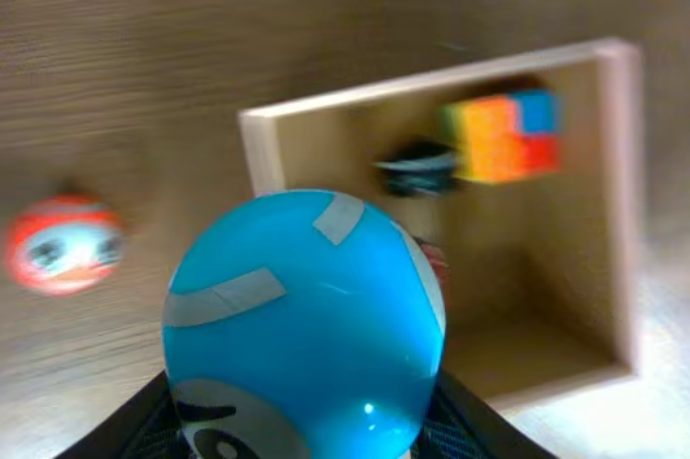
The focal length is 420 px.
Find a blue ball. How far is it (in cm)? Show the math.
Position in the image: (304, 315)
Edge pixels: (164, 324), (444, 324)
Apparent size = 444 - 164 = 280 px
Physical size ≈ 4.9 cm
Distance = focal length * physical size / apparent size = 420 * 4.9 / 280 = 7.3 cm
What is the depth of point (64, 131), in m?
0.278
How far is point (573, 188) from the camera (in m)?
0.260
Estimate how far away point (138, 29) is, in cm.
27.3
